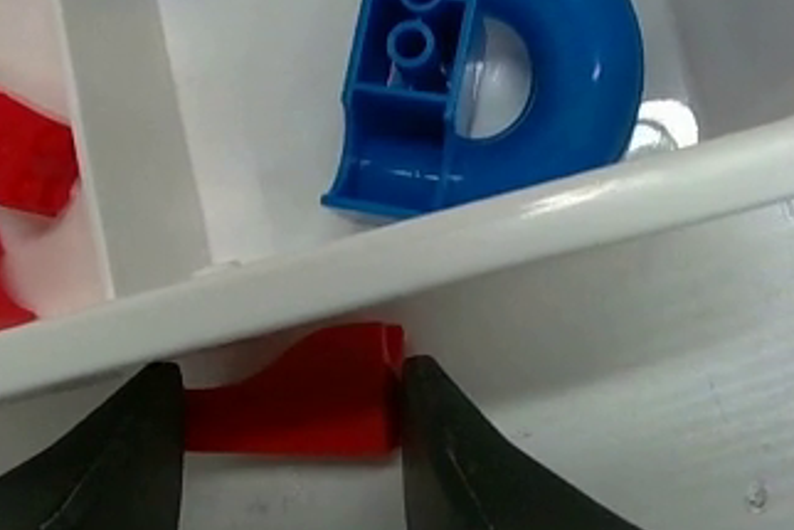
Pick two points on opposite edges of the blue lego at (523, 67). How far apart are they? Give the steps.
Real span ≈ 4.0 cm
Edges: (355, 34), (640, 91)
Span in the image = √((640 − 355)² + (91 − 34)²) = 291 px
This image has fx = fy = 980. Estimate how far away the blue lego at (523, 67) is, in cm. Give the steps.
Depth = focal length × real span / span in the image = 980 × 4.0 / 291 = 13.5 cm
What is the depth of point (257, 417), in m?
0.15
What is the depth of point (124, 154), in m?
0.14
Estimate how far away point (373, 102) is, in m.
0.14
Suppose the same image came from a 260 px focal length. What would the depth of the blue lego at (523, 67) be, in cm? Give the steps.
Depth = focal length × real span / span in the image = 260 × 4.0 / 291 = 3.6 cm
